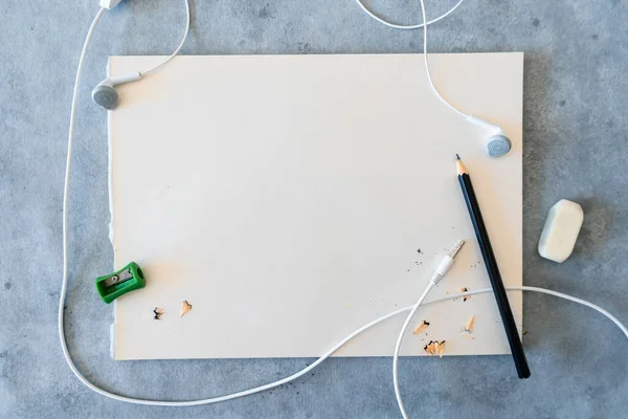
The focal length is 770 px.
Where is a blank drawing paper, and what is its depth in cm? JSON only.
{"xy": [310, 201], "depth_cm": 52.1}
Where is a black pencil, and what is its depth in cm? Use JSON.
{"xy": [493, 271], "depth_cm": 51.0}
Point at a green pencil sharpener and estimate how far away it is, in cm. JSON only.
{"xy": [120, 282], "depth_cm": 52.1}
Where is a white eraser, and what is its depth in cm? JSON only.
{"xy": [561, 230], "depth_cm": 51.8}
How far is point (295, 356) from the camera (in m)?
0.523
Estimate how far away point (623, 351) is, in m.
0.529
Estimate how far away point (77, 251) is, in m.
0.538
